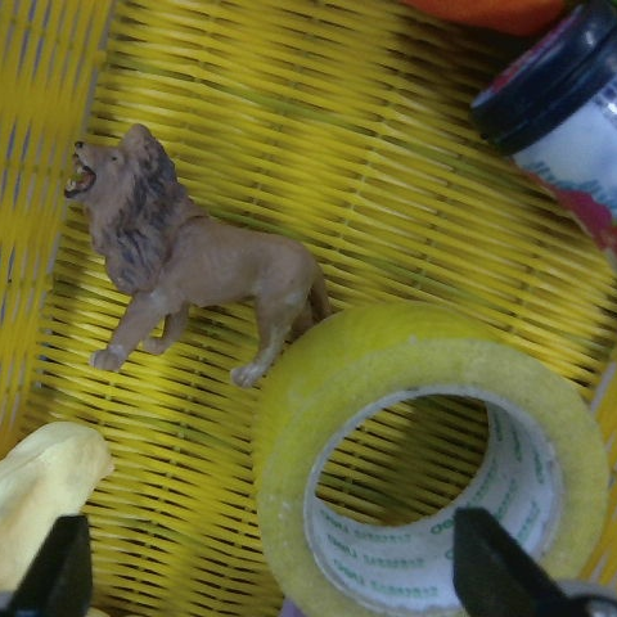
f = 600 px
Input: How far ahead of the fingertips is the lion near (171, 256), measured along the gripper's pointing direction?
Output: Roughly 5 centimeters ahead of the tips.
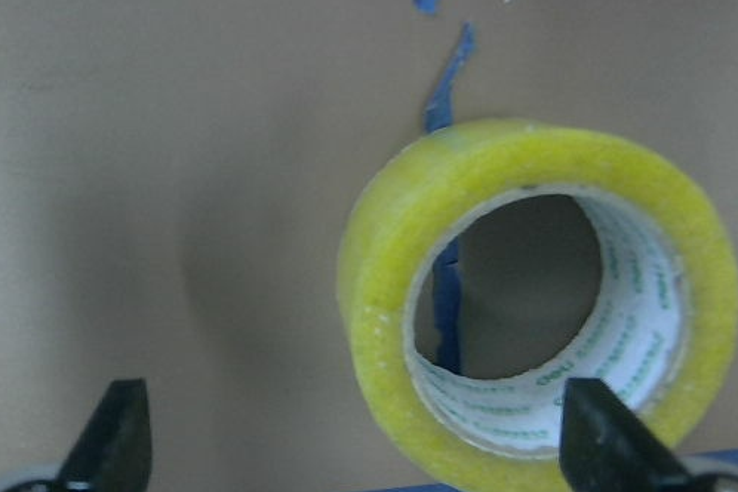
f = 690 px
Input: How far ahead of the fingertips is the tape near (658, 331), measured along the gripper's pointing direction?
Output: Roughly 5 centimeters ahead of the tips.
